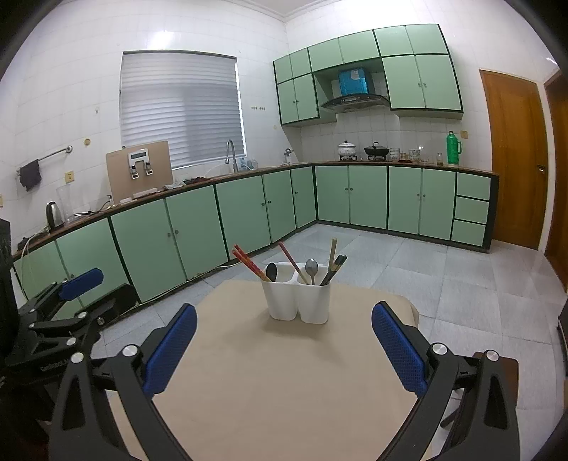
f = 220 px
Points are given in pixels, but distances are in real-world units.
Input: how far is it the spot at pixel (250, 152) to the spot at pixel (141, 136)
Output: 4.3 feet.
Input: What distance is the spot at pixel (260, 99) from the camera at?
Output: 7.8 feet.
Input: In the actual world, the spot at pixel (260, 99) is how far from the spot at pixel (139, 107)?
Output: 5.1 feet.
